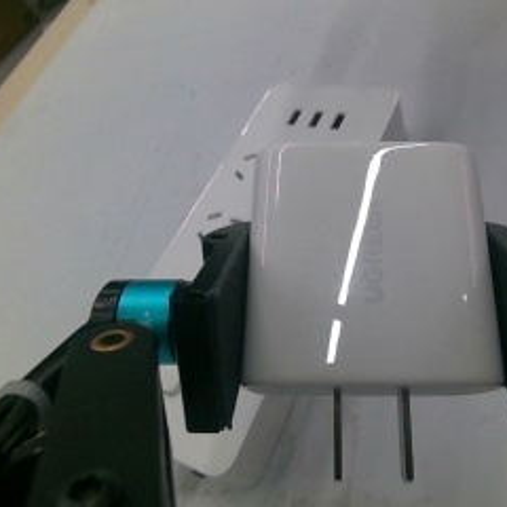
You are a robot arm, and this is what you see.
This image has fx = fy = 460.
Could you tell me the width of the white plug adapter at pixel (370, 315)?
I'd estimate 5.1 cm.
